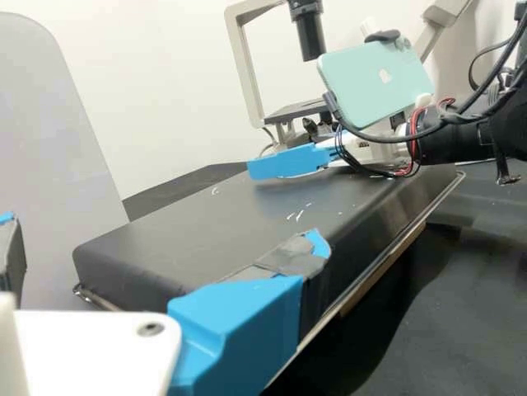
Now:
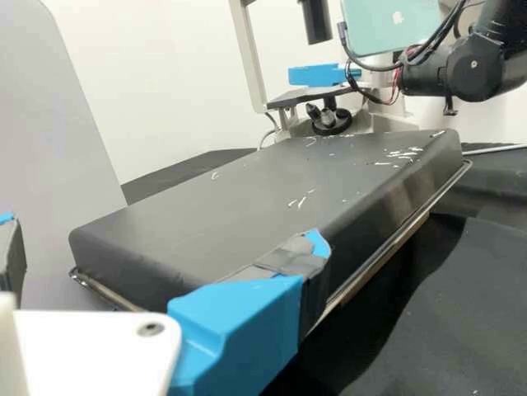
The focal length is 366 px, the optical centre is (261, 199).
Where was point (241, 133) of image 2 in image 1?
[240, 147]
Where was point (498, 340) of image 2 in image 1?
[494, 347]
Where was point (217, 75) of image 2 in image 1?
[216, 91]
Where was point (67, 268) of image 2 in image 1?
[71, 285]
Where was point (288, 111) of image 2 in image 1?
[285, 126]
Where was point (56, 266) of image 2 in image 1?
[60, 282]
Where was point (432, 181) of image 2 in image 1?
[426, 192]
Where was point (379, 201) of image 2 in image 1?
[374, 213]
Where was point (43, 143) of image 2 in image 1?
[47, 163]
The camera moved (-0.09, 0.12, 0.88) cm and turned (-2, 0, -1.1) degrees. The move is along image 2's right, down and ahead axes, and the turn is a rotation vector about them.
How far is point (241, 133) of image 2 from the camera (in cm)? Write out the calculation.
In image 1: (240, 147)
Lens distortion: small
Corrected for the turn = (240, 147) rotated by (2, 0, 1.1) degrees = (241, 133)
Disparity in x = 241 - 241 = 0 px, too small to triangulate
Estimated depth ≈ 106.1 cm
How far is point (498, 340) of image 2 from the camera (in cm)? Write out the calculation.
In image 1: (494, 347)
Lens distortion: too large to triangulate
Estimated depth ≈ 24.8 cm
